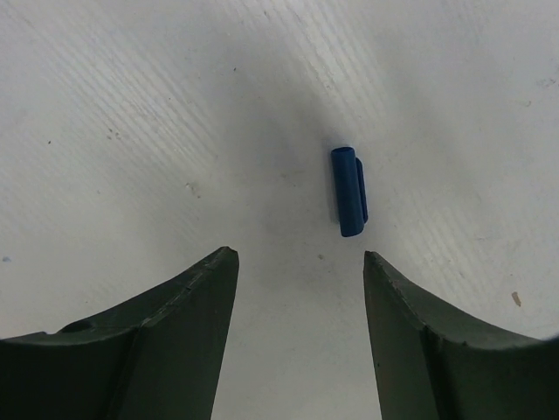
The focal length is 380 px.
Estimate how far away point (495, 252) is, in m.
0.210
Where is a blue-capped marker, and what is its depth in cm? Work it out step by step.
Position in the image: (347, 165)
Edges: (345, 147), (355, 234)
Size in the image = √((355 - 345)² + (234 - 147)²) = 88 px
Real size ≈ 4.3 cm
Depth = focal length × real size / size in the image = 380 × 4.3 / 88 = 18.6 cm
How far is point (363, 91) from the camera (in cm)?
16.9
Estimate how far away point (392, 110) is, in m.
0.174
